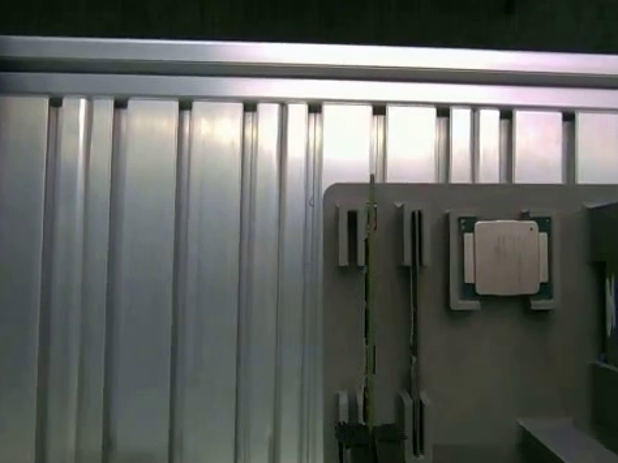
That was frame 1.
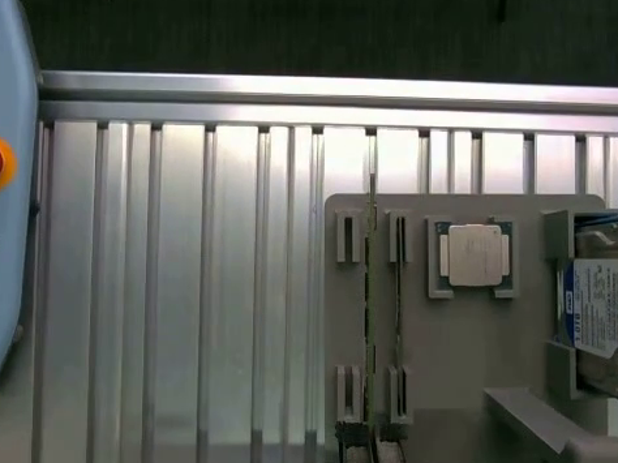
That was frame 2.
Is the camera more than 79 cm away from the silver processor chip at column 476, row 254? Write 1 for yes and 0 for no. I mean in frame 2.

0

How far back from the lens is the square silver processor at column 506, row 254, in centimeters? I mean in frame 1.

The depth is 28.7 cm.

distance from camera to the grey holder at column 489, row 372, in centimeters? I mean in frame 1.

It's about 29.5 cm away.

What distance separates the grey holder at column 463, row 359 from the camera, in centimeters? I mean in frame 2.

36.1 cm from the camera.

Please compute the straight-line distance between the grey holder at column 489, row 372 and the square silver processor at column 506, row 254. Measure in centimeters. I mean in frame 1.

~7.1 cm

